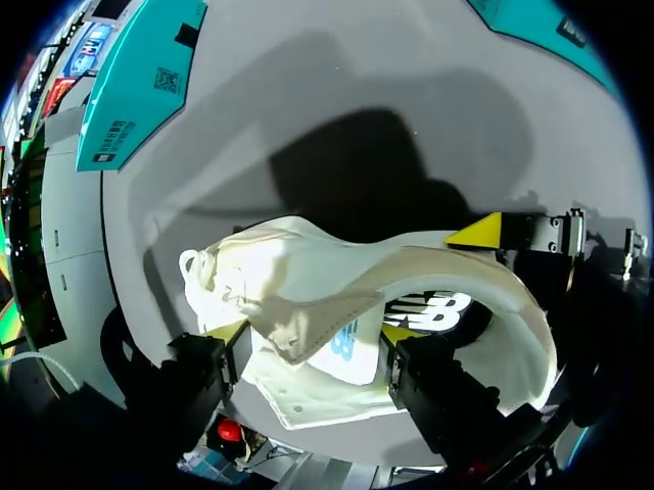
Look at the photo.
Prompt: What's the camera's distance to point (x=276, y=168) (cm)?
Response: 18.6

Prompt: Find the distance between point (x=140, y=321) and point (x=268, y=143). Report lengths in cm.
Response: 62.9

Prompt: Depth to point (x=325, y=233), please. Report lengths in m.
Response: 0.175

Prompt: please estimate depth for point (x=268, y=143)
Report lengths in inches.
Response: 7.3

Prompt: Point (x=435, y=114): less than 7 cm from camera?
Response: no

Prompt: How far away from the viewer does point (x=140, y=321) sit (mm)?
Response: 443

